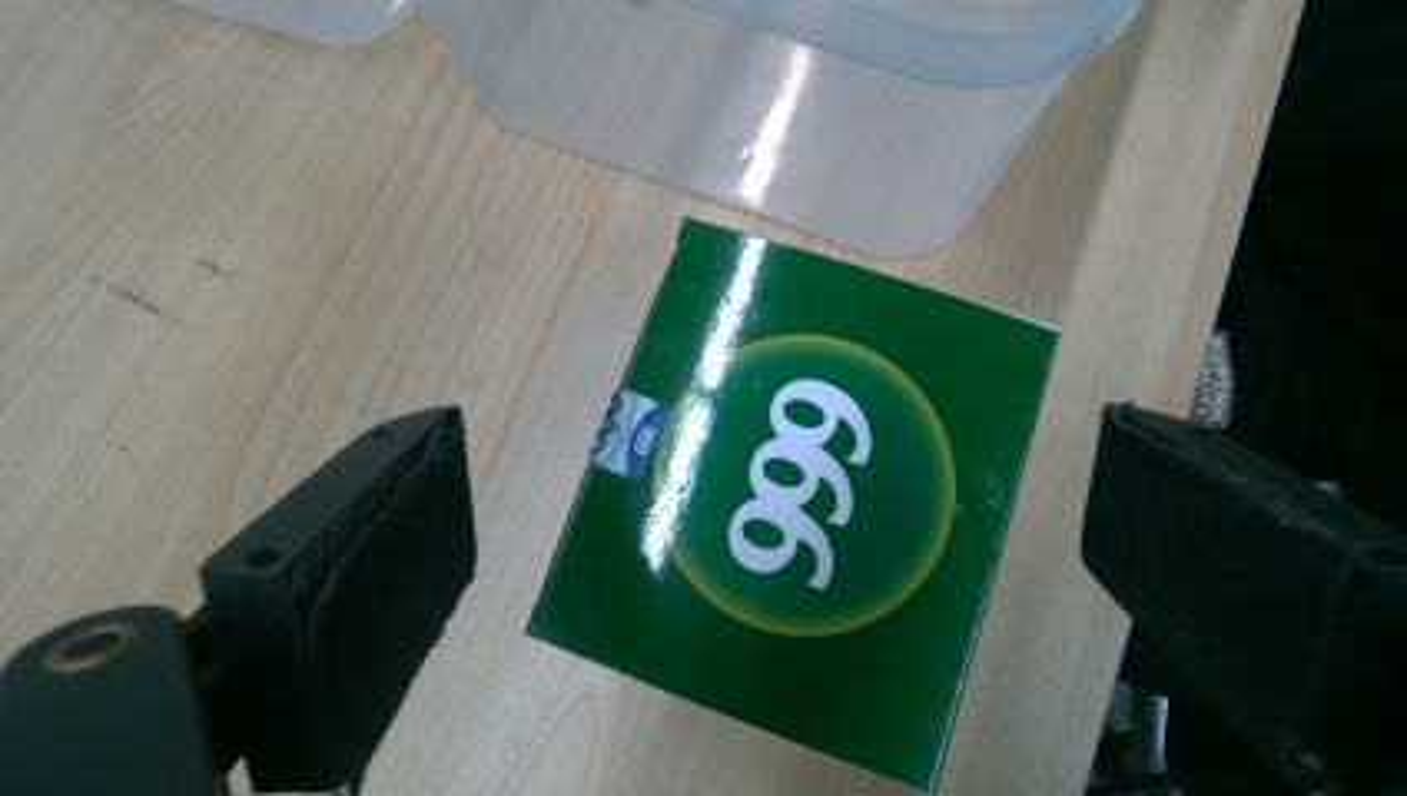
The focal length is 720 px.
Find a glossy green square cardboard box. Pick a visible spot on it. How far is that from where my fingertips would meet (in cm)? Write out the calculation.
Where the fingertips would meet: pixel (769, 439), depth ~ 11.2 cm
Glossy green square cardboard box: pixel (774, 565), depth ~ 12.7 cm
Forward = object depth - fingertip depth = 12.7 - 11.2 = 1.5 cm
Right of the fingertips ~ 0.3 cm
Down from the fingertips ~ 2.3 cm
Distance = sqrt(forward**2 + right**2 + down**2) = sqrt(1.5**2 + 0.3**2 + 2.3**2) = 2.8 cm
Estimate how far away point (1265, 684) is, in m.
0.067
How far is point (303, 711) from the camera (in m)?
0.063
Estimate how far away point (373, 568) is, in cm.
7.0
